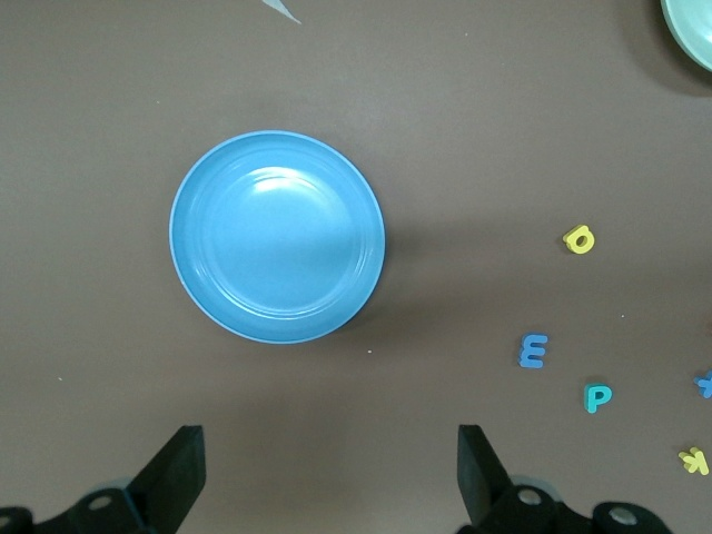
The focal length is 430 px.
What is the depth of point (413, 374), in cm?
45.3
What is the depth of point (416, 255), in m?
0.425
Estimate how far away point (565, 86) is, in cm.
39.1
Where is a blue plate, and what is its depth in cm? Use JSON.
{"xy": [279, 236], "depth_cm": 41.2}
